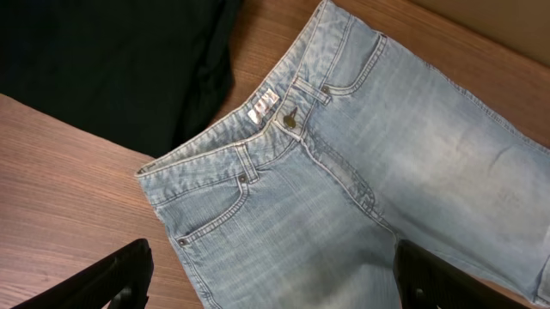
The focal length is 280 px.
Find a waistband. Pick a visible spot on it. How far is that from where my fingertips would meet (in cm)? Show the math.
Where the fingertips would meet: pixel (272, 253), depth ≈ 9.5 cm
Waistband: pixel (239, 144), depth ≈ 29.2 cm
Ahead = object depth − fingertip depth = 29.2 − 9.5 = 19.7 cm
Right of the fingertips ≈ -3.7 cm
Down from the fingertips ≈ -4.5 cm
Straight-line distance = √(ahead² + right² + down²) = √(19.7² + (-3.7)² + (-4.5)²) = 20.5 cm
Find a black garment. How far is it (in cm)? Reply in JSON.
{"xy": [115, 63], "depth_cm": 29.4}
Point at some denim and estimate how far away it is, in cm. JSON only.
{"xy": [287, 202], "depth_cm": 33.7}
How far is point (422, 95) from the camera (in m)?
0.383
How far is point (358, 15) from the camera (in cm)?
37.4
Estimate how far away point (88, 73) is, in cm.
29.2
